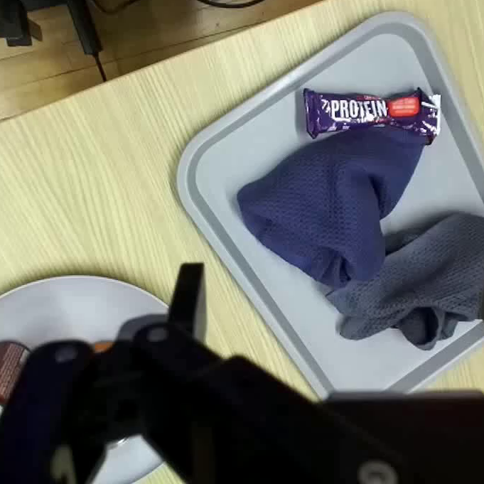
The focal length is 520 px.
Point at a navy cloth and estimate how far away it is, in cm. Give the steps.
Pixel: (314, 207)
Endpoints: (296, 266), (345, 131)
Apparent span = √((345 − 296)² + (266 − 131)²) = 144 px
Real span ≈ 14.3 cm
Distance = focal length × real span ÷ apparent span = 520 × 14.3 ÷ 144 = 51.6 cm
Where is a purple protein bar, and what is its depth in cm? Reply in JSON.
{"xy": [339, 111], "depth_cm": 51.2}
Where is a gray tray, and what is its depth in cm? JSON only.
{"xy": [383, 60], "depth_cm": 53.2}
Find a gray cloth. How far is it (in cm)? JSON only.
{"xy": [421, 296], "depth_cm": 51.8}
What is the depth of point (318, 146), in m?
0.517
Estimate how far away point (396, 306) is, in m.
0.532
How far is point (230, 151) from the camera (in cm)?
52.2
